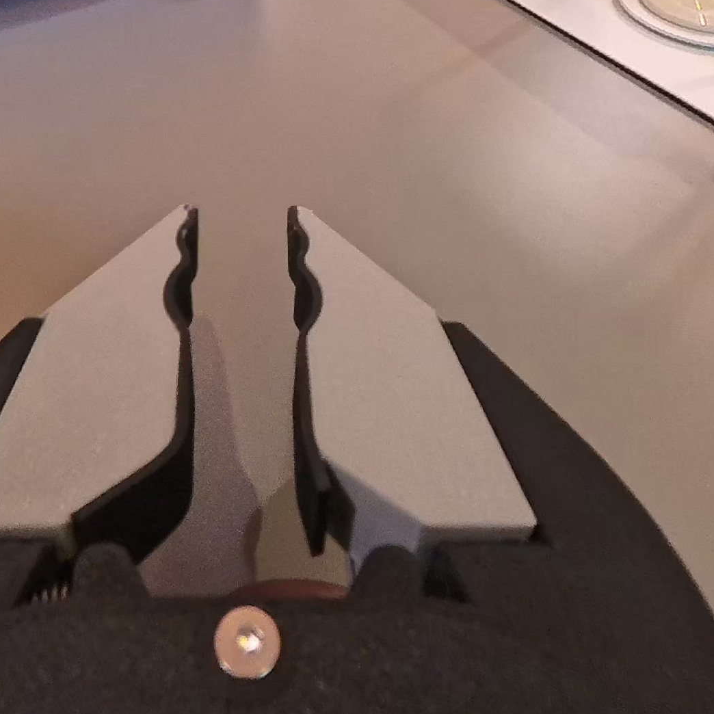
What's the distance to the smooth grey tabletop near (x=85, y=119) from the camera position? Around 232 mm.
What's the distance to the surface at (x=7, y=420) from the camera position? Around 70 mm.
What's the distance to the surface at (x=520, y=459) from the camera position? Around 80 mm.
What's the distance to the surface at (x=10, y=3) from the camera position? Around 264 mm.
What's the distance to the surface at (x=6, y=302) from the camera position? Around 182 mm.
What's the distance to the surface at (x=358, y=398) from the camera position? Around 83 mm.
